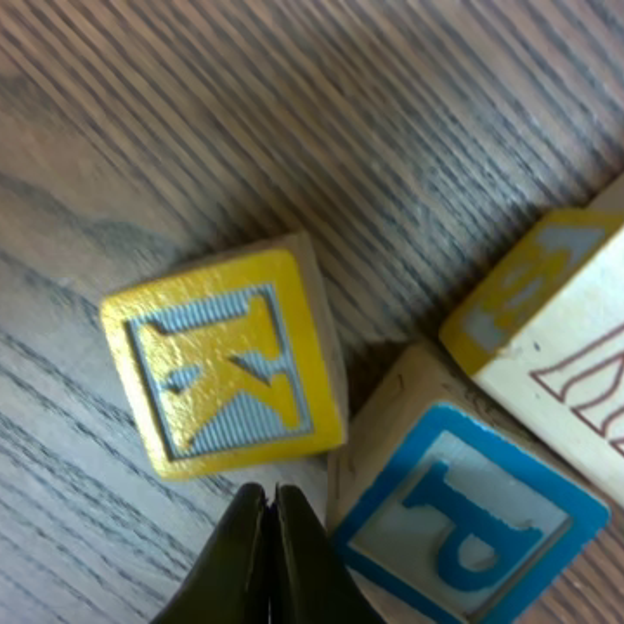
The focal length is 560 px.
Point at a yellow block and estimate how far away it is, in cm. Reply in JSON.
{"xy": [221, 330], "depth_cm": 7.9}
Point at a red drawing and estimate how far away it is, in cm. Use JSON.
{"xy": [605, 409], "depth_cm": 7.4}
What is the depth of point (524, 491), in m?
0.078
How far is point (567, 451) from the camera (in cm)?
7.6
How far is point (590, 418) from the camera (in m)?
0.075
